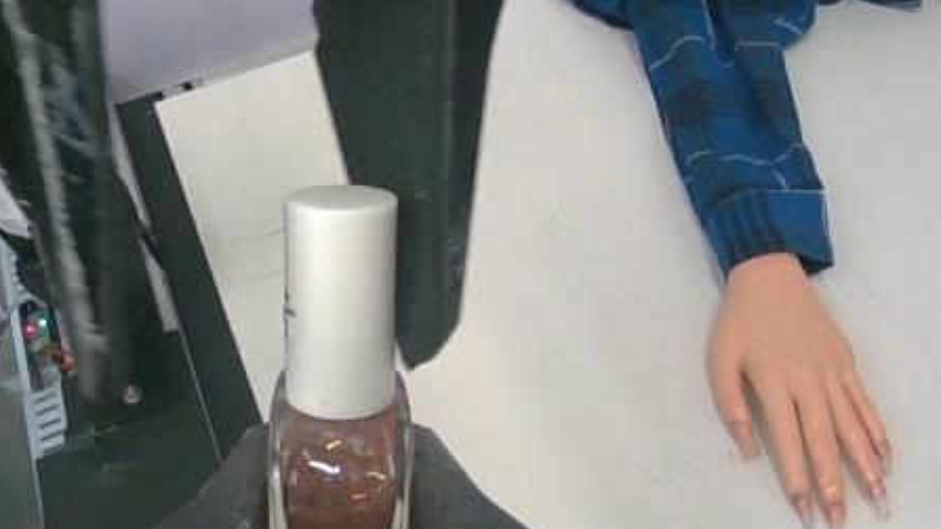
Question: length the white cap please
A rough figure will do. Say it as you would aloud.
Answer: Three centimetres.

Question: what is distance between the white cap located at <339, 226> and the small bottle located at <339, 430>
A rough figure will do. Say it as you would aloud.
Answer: Three centimetres.

